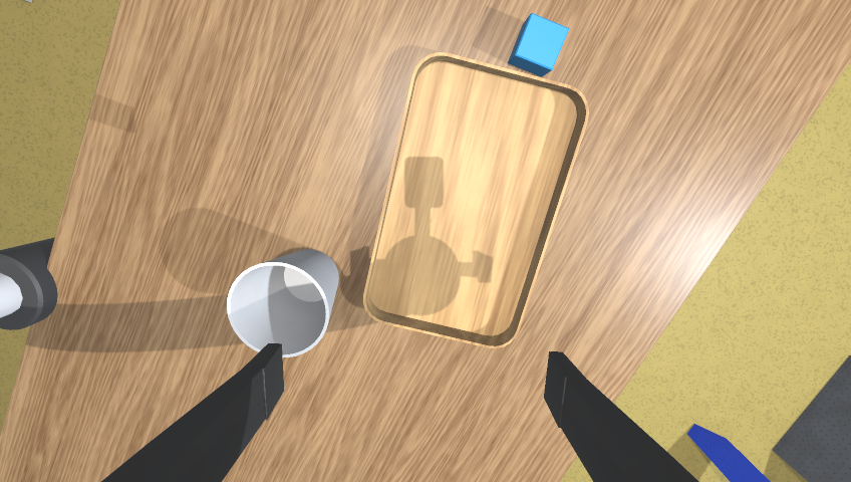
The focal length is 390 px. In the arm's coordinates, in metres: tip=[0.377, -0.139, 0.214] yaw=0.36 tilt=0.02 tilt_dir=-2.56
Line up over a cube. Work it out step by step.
Cube: at (538, 45)
Spot straight below the gripper: (425, 227)
Error right in the image: about 0.094 m
Error up in the image: about 0.176 m
Image right, in the arm's axes = (cos(yaw), sin(yaw)) = (cos(0.36), sin(0.36)) = (0.936, 0.352)
Image up, in the arm's axes = (-sin(yaw), cos(yaw)) = (-0.352, 0.936)
Move = error right * image right + error up * image up = 0.094 * (0.936, 0.352) + 0.176 * (-0.352, 0.936) = (0.026, 0.198) m
Target = tip + move = (0.377, -0.139) + (0.026, 0.198) = (0.403, 0.059) m
Length of the move = sqrt(0.026^2 + 0.198^2) = 0.200 m
Lined up before moving (within 0.02 m)? 0.200 >= 0.02, so no
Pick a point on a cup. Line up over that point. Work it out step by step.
Cup: at (284, 301)
Spot straight below the gripper: (425, 227)
Error right in the image: about -0.149 m
Error up in the image: about -0.084 m
Image right, in the arm's axes = (cos(yaw), sin(yaw)) = (cos(0.36), sin(0.36)) = (0.936, 0.352)
Image up, in the arm's axes = (-sin(yaw), cos(yaw)) = (-0.352, 0.936)
Move = error right * image right + error up * image up = -0.149 * (0.936, 0.352) + (-0.084) * (-0.352, 0.936) = (-0.110, -0.131) m
Target = tip + move = (0.377, -0.139) + (-0.110, -0.131) = (0.267, -0.270) m
Length of the move = sqrt((-0.110)^2 + (-0.131)^2) = 0.171 m
Lined up before moving (within 0.02 m)? 0.171 >= 0.02, so no
